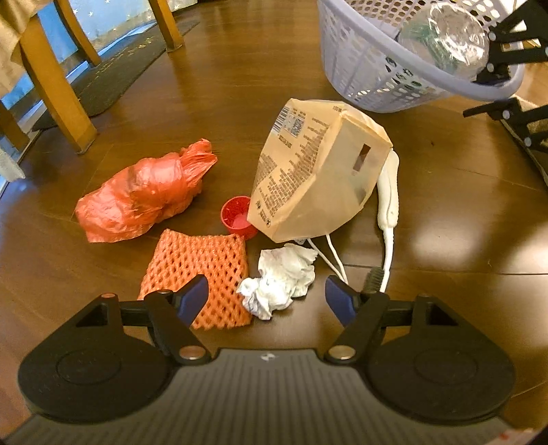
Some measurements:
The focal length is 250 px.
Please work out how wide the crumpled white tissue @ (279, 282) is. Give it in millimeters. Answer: approximately 66mm
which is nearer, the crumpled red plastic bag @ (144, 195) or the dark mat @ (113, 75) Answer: the crumpled red plastic bag
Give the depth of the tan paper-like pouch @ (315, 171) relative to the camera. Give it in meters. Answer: approximately 0.15m
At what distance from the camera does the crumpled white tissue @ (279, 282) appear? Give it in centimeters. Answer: approximately 19cm
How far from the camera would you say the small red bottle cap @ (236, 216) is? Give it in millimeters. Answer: approximately 245mm
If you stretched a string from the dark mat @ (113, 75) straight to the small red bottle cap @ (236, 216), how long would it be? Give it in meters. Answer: approximately 0.59m
